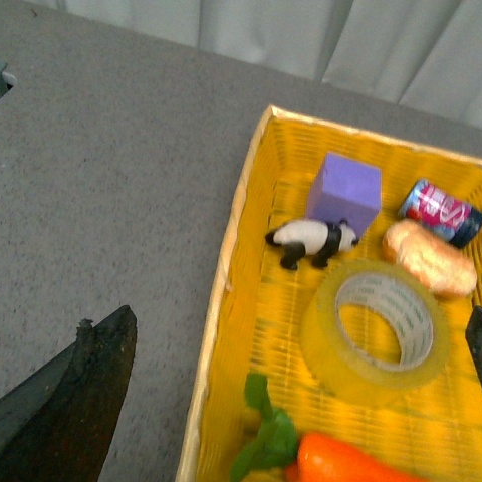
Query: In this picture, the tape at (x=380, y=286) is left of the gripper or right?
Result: Confirmed: right.
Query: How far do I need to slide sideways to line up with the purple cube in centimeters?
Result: Around 7.2 cm right.
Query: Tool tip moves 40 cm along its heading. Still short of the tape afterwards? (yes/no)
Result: No
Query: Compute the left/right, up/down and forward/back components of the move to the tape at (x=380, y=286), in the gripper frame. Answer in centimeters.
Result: Shift 9.5 cm right, 14.0 cm down and 20.8 cm forward.
